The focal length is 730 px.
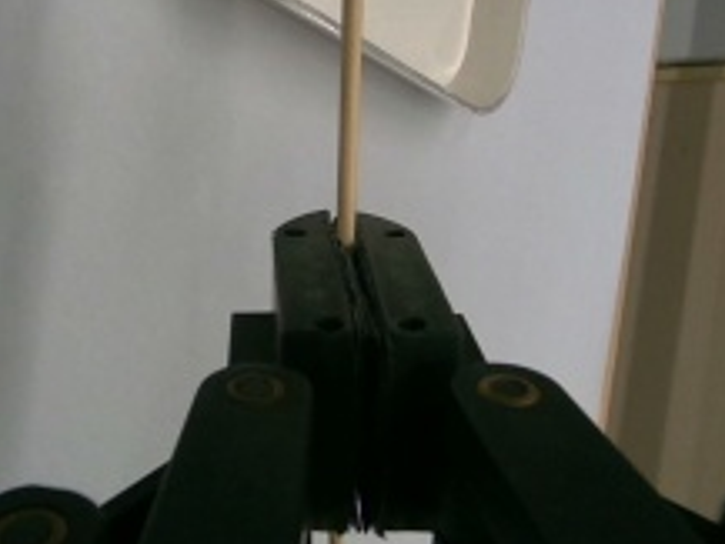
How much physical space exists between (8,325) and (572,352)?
316 millimetres

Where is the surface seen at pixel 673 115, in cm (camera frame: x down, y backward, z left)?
(-34.8, -166.2, -67.4)

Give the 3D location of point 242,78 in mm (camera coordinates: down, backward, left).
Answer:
(-46, -168, 29)

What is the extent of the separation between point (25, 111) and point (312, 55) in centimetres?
8.6

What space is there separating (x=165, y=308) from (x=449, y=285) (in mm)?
134

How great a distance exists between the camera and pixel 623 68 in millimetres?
412

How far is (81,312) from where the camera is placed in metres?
0.14

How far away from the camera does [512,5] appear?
0.821 feet

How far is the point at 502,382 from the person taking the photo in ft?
0.24

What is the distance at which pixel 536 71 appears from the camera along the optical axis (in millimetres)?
312

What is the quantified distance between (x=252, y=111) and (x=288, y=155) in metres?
0.02

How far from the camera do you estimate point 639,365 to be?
161.2 centimetres

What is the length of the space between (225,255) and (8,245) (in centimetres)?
5.6

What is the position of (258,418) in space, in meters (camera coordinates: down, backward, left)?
(0.013, -0.065, 0.009)

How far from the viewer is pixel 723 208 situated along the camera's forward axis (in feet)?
5.22

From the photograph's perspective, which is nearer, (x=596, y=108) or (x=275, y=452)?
(x=275, y=452)

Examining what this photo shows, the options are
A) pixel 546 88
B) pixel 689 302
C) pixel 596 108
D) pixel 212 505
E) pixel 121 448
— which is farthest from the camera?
pixel 689 302

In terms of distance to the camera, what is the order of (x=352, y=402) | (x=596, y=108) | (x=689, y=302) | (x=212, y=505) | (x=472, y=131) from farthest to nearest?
(x=689, y=302), (x=596, y=108), (x=472, y=131), (x=352, y=402), (x=212, y=505)

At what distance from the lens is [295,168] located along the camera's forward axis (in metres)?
0.19

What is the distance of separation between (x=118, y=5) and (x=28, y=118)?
0.102ft

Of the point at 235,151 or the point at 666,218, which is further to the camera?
the point at 666,218

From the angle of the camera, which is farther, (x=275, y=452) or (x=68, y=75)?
(x=68, y=75)

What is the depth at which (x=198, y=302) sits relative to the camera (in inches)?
6.49
